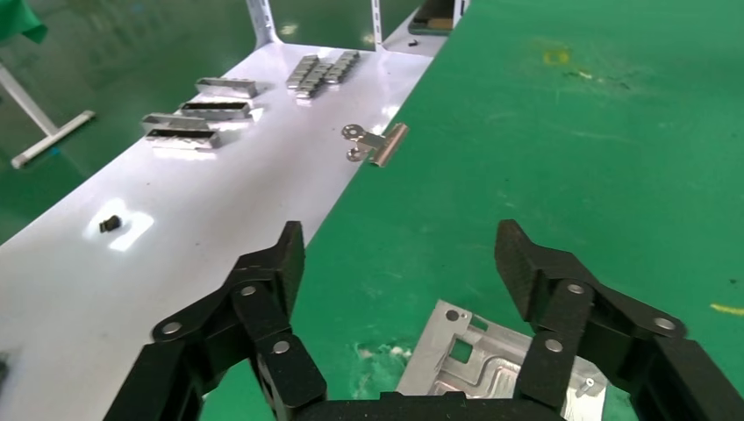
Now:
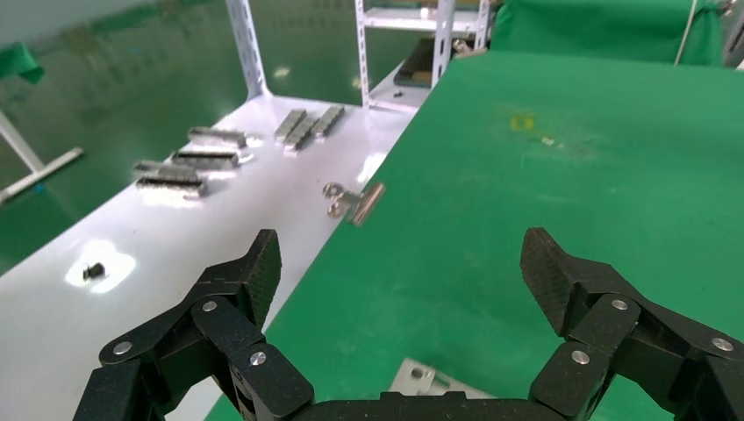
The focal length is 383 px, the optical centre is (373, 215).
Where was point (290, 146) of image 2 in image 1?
[304, 93]
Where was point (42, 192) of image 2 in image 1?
[58, 155]
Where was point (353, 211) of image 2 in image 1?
[374, 153]
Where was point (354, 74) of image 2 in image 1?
[364, 28]
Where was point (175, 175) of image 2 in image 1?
[186, 127]
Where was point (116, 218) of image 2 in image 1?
[129, 172]
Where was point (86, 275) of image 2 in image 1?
[103, 228]
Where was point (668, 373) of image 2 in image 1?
on the gripper
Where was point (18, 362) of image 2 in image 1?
[45, 312]
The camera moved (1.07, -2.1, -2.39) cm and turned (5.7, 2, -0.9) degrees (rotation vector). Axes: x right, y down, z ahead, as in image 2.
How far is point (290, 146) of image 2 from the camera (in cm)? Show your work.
Match in image 1: (304, 93)
Lens distortion: small
Corrected for the turn = (304, 93) rotated by (-5.7, -2, 0.9) degrees = (294, 132)
Parallax in y = 132 - 146 = -14 px
Pixels from centre = 132 - 215 = -83 px
Depth = (focal length · move down - pixels from centre · move ahead) / parallax = (383 · (-2.1) - (-83) · (-2.39)) / (-14) = (-804.3 - 198.37) / (-14) = -1002.67 / (-14) = 71.6 cm
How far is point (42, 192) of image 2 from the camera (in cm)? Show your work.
Match in image 1: (58, 155)
Lens distortion: small
Corrected for the turn = (58, 155) rotated by (-5.7, -2, 0.9) degrees = (39, 187)
Parallax in y = 187 - 192 = -5 px, too small to triangulate
Depth by eye ≈ 193.7 cm
